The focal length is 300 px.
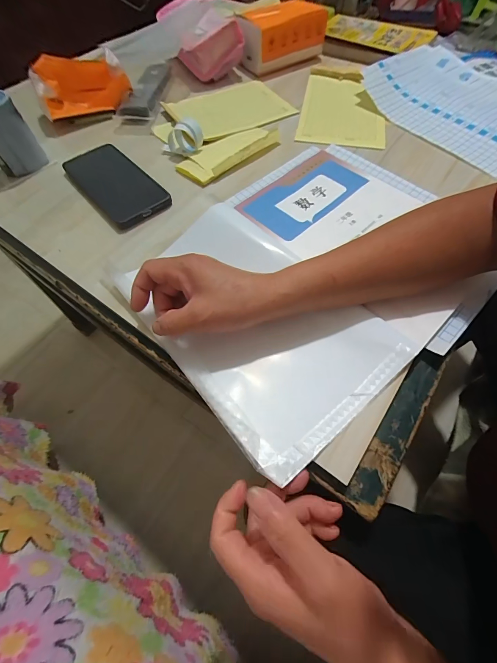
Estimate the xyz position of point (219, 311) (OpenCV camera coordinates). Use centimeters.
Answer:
(-2.3, -1.6, 23.6)

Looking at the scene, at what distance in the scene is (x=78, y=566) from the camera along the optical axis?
1.260 feet

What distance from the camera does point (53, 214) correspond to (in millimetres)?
380

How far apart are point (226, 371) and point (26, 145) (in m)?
0.415

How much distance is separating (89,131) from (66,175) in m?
0.121

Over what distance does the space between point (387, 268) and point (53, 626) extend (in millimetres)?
493

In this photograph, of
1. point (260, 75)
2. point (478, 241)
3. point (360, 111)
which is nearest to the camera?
point (478, 241)

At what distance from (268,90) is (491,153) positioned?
36.5 cm

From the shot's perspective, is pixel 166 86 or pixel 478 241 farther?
pixel 166 86

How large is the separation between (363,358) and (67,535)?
18.57 inches

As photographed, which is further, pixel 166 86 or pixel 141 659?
pixel 166 86

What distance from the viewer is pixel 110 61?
18.02 inches

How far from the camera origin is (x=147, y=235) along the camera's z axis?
34.9 cm

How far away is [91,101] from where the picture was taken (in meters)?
0.477

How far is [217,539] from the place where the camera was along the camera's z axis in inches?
7.69

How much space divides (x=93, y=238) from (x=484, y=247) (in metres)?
0.399

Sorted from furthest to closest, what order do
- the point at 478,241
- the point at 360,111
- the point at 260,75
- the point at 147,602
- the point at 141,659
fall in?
the point at 260,75 → the point at 360,111 → the point at 147,602 → the point at 141,659 → the point at 478,241

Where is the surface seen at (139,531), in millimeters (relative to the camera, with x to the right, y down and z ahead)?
(-256, 470, 697)

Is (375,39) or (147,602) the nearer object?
(147,602)

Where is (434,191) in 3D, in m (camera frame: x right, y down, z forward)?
(0.241, -0.181, 0.385)

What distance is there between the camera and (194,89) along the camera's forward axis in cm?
51.9

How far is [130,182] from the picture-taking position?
0.392 m

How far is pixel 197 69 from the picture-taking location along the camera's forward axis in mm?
517
